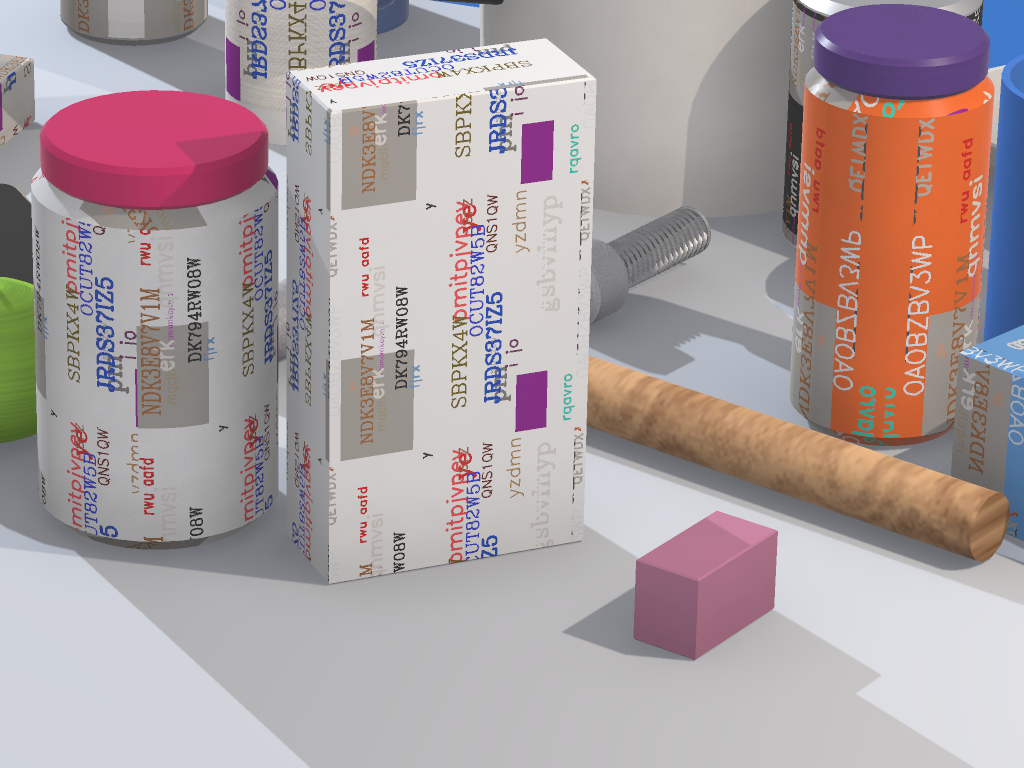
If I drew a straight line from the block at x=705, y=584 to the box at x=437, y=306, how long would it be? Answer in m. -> Roughly 0.13 meters in a straight line.
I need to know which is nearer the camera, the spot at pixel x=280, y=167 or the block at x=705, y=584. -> The block at x=705, y=584 is the nearer one.
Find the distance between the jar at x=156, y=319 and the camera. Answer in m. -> It's 1.51 meters away.
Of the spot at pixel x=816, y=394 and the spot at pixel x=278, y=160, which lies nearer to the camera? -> The spot at pixel x=816, y=394, by the look of it.
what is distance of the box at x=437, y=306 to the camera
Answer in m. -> Maybe 1.51 meters.
